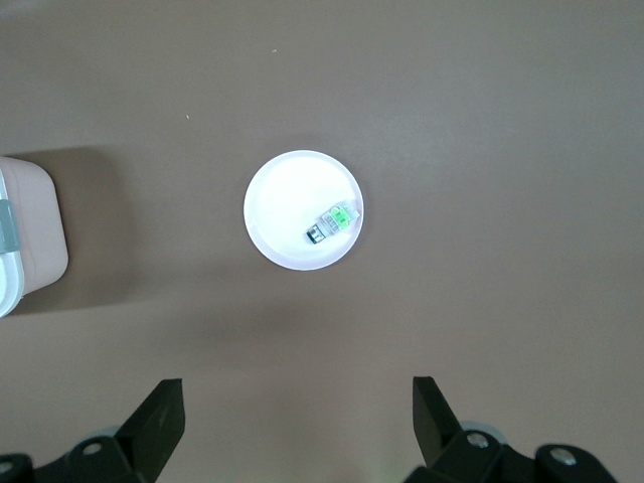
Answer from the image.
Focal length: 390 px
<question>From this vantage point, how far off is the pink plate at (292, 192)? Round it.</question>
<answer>Around 61 cm.</answer>
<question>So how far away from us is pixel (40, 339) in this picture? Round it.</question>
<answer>Around 65 cm.</answer>
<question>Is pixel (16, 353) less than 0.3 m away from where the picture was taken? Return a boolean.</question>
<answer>False</answer>
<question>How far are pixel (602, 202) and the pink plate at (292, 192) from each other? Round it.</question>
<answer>Around 49 cm.</answer>
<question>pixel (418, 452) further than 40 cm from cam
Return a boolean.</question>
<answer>True</answer>
